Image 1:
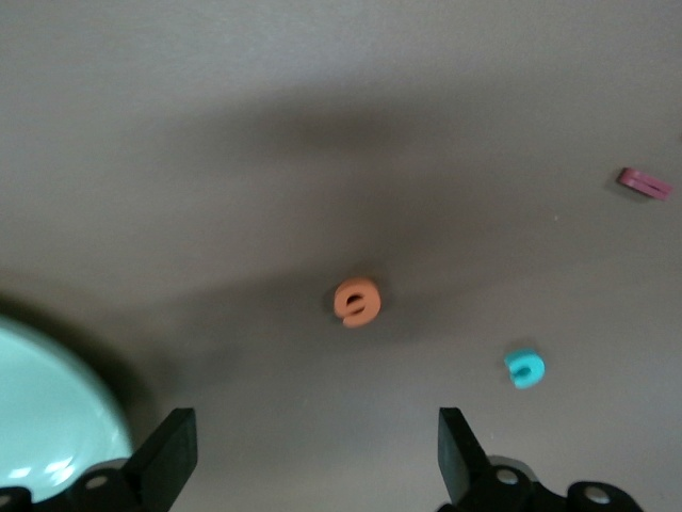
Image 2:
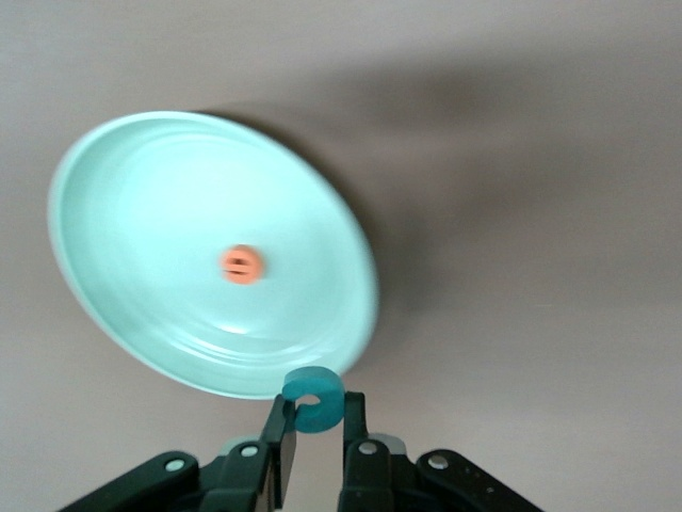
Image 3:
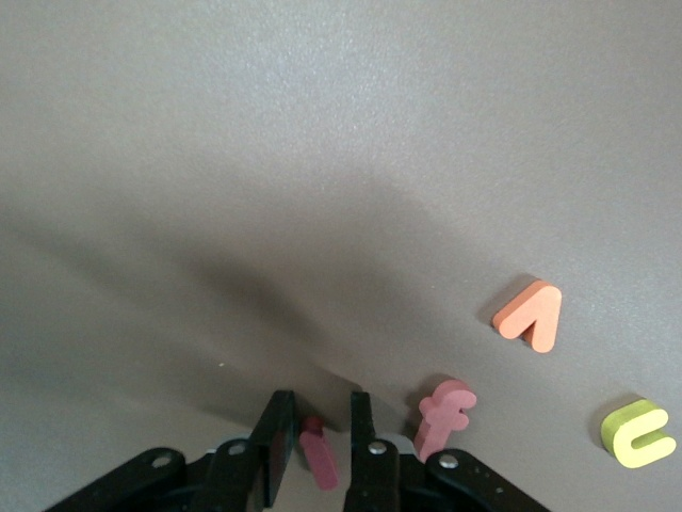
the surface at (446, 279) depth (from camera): 0.148 m
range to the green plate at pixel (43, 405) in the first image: 0.237 m
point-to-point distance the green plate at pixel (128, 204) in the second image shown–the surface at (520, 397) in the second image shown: 0.282 m
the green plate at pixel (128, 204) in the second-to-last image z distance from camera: 0.248 m
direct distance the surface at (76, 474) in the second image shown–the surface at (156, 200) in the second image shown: 0.384 m
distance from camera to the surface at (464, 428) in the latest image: 0.154 m
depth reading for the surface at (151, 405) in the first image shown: 0.251 m
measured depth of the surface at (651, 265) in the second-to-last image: 0.217 m
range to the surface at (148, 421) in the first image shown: 0.257 m
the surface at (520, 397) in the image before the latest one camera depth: 0.279 m
